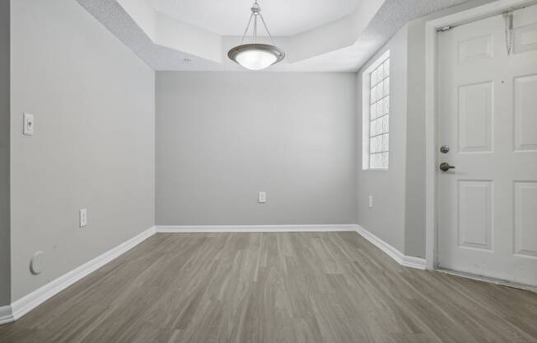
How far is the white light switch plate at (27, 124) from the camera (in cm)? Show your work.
Opposite edges: (28, 113), (28, 135)
Real size ~ 13.4 cm
Apparent size = 135 - 113 = 22 px
Focal length ~ 260 px
Depth = focal length * real size / apparent size = 260 * 13.4 / 22 = 158.4 cm
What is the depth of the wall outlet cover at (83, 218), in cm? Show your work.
Opposite edges: (83, 208), (83, 227)
Real size ~ 15.1 cm
Apparent size = 227 - 208 = 19 px
Depth = focal length * real size / apparent size = 260 * 15.1 / 19 = 206.6 cm
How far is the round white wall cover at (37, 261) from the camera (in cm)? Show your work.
Opposite edges: (38, 251), (35, 275)
Real size ~ 15.4 cm
Apparent size = sqrt((38 - 35)**2 + (275 - 251)**2) = 24 px
Depth = focal length * real size / apparent size = 260 * 15.4 / 24 = 166.8 cm
